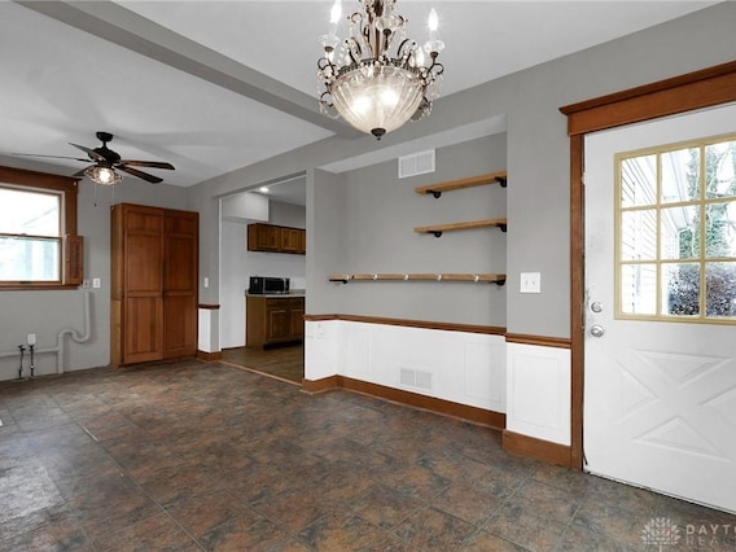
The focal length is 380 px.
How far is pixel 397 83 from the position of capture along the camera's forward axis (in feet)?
5.03

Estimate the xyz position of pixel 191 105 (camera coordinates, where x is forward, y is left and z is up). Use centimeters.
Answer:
(333, 154, 149)

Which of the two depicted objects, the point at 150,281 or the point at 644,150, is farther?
the point at 150,281

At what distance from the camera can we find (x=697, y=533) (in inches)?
72.0

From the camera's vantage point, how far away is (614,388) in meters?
2.33

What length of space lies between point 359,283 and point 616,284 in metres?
2.48

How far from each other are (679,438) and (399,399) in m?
2.19

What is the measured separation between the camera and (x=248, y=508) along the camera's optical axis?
2038 millimetres

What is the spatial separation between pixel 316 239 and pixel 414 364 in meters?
1.67

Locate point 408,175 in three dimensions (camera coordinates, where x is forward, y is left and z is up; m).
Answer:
(3.78, -0.41, 1.00)

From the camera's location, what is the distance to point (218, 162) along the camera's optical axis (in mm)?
4967

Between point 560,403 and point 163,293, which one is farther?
point 163,293

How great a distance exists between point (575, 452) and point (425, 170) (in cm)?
258

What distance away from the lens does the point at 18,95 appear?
3.10 m

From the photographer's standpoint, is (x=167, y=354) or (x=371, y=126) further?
(x=167, y=354)

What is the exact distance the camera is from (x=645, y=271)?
2258mm

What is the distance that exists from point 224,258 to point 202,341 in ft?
5.24

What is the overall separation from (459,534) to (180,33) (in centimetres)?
320

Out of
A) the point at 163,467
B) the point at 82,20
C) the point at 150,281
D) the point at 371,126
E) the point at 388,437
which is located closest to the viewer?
the point at 371,126

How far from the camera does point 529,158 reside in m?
2.68

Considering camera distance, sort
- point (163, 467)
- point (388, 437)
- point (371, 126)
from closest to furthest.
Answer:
1. point (371, 126)
2. point (163, 467)
3. point (388, 437)

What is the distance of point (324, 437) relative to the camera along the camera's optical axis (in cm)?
296

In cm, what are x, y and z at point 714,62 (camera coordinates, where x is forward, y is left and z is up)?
(203, -186, 114)
